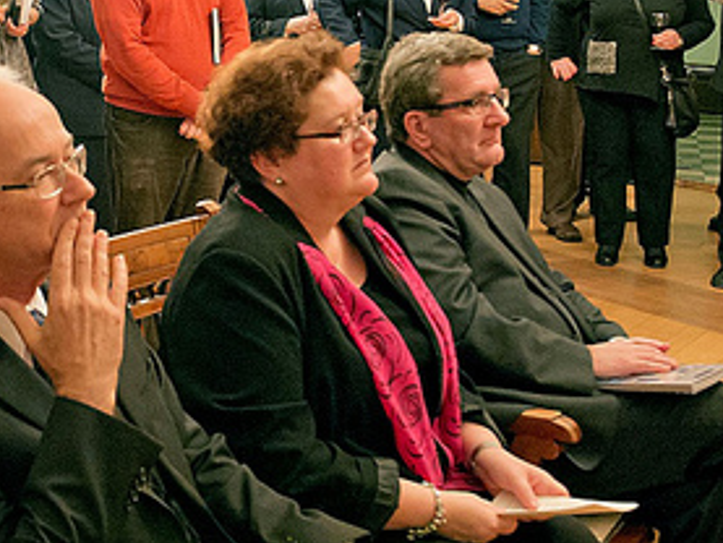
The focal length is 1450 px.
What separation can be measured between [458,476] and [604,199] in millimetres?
4412

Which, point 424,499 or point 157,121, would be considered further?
point 157,121

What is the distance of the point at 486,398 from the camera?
9.30ft

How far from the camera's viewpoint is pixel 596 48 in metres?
6.67

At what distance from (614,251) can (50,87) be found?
2745 mm

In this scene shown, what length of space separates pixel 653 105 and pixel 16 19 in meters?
3.04

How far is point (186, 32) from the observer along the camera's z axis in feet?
15.6

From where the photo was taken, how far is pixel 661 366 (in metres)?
2.99

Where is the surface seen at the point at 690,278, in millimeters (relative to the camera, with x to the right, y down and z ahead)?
(1448, 23, 6697)

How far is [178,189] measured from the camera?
4.84 m

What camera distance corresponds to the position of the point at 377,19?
20.6ft

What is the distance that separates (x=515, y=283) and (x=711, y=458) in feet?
1.71

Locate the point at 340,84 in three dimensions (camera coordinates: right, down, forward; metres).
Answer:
(-0.04, -0.32, 2.47)

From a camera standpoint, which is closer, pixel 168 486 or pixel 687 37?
pixel 168 486

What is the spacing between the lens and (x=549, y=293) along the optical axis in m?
3.16

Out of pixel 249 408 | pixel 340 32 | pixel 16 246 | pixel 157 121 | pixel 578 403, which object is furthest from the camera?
pixel 340 32

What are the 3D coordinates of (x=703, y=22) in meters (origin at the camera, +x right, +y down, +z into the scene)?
(1.55, -1.14, 6.82)

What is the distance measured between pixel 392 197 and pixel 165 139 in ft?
6.69

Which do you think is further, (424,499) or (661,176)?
(661,176)

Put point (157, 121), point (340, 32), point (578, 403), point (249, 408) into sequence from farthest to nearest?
point (340, 32) > point (157, 121) > point (578, 403) > point (249, 408)

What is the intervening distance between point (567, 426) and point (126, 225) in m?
2.47

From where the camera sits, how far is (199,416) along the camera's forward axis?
231cm

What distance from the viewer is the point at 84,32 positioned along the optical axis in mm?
5694
